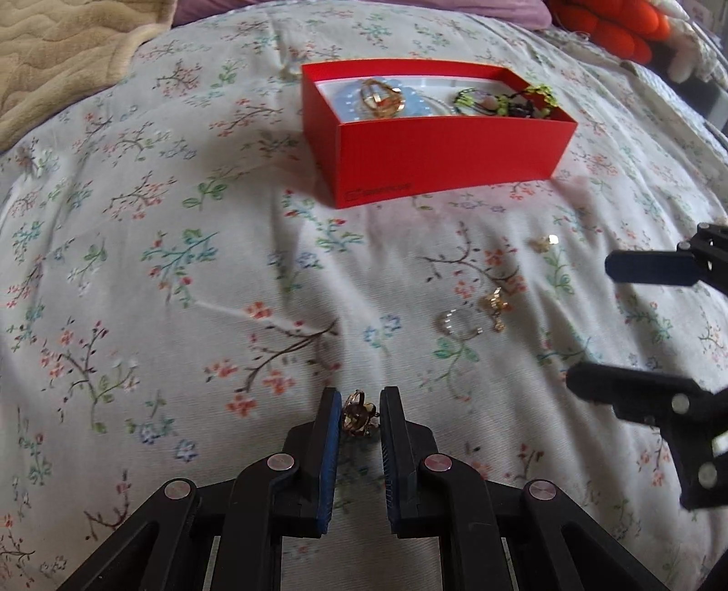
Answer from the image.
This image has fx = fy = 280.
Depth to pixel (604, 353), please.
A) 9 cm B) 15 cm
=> B
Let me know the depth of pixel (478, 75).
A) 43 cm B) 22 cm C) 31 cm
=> B
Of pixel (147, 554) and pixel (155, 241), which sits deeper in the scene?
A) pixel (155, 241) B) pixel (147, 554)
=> A
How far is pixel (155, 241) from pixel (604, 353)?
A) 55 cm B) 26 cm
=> B
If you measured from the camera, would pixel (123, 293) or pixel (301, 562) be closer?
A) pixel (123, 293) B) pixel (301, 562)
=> B
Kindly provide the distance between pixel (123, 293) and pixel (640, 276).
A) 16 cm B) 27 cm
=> B
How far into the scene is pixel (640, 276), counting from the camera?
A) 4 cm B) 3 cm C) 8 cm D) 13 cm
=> D
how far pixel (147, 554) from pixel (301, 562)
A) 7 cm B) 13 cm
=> A
